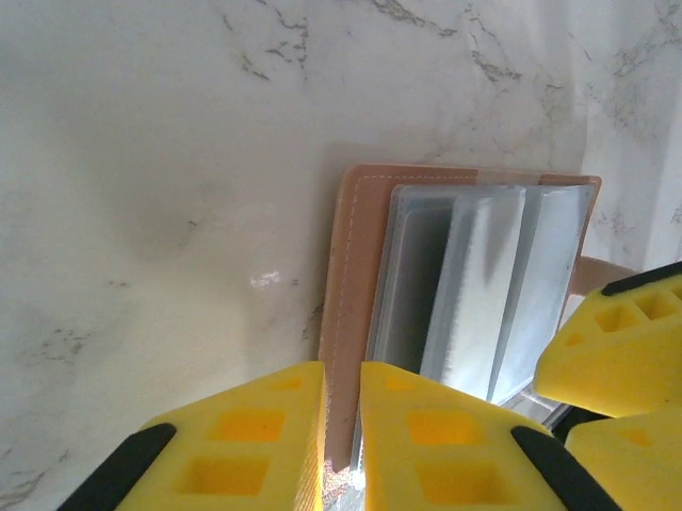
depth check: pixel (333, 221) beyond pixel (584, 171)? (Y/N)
N.
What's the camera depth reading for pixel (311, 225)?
Approx. 10.3 centimeters.
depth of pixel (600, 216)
Approx. 22.8 centimeters.
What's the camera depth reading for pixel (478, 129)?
Approx. 13.5 centimeters.
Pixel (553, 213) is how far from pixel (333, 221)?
Approx. 10.6 centimeters.
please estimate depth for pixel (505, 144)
Approx. 14.7 centimeters.
